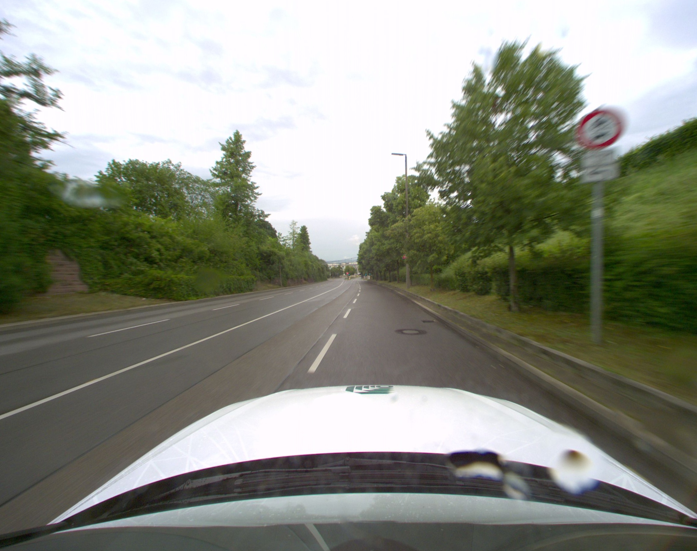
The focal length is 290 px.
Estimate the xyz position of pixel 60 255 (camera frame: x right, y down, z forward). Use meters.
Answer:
(-12.95, -0.87, 13.97)

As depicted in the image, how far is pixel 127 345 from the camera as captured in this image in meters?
6.98

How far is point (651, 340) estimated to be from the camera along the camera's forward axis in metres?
3.98

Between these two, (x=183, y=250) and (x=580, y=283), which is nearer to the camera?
(x=580, y=283)

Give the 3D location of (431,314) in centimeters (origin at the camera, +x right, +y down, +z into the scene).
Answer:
(316, 144, 1074)

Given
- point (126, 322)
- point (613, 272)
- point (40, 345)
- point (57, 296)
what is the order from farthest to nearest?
1. point (57, 296)
2. point (126, 322)
3. point (40, 345)
4. point (613, 272)

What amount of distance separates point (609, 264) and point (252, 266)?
33.2 m

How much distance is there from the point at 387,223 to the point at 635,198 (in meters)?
18.2

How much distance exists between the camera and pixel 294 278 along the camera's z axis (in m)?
47.0

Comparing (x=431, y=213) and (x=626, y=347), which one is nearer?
(x=626, y=347)

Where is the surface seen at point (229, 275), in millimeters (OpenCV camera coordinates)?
(-9642, 16, 24522)

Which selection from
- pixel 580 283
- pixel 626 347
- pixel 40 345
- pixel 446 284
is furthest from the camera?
pixel 446 284

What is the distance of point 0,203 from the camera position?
12.0 meters

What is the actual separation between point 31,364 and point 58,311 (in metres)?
8.09

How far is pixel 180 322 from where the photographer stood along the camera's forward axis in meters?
10.2

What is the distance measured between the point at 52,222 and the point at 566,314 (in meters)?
19.8

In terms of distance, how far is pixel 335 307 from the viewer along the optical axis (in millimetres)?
14639

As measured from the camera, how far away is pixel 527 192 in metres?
5.62

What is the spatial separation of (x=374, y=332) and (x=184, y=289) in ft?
48.3

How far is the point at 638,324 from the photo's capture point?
15.4 ft

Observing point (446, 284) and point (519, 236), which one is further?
point (446, 284)

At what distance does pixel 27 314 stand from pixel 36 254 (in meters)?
3.39

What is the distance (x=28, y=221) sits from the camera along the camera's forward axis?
40.7 ft
